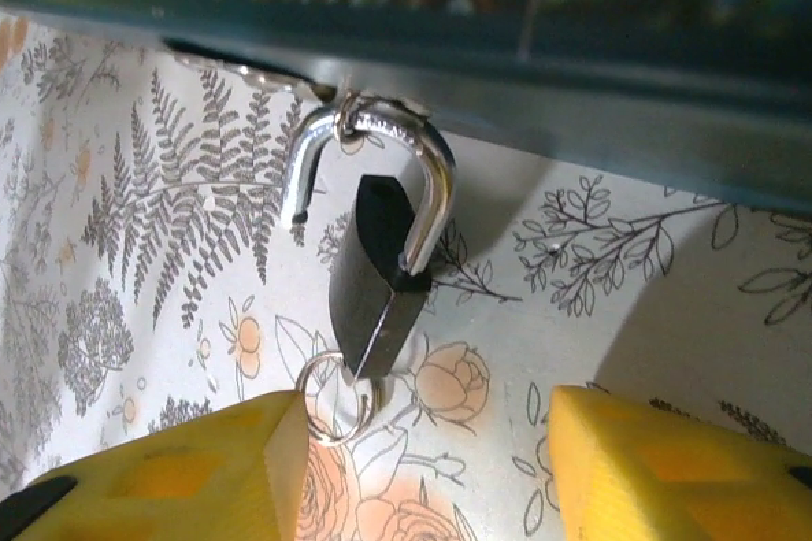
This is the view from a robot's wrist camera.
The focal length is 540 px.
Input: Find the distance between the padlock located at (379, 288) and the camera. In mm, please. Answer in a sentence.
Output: From the look of it, the padlock located at (379, 288) is 101 mm from the camera.
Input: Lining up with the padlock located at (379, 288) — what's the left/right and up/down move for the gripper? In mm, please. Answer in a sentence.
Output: Aiming the tool tip at the padlock located at (379, 288) without moving forward requires 9 mm left and 16 mm up.
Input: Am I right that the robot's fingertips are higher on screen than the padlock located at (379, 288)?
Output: No.
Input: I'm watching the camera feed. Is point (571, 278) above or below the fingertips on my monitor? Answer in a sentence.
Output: In the picture, point (571, 278) is above the fingertips.
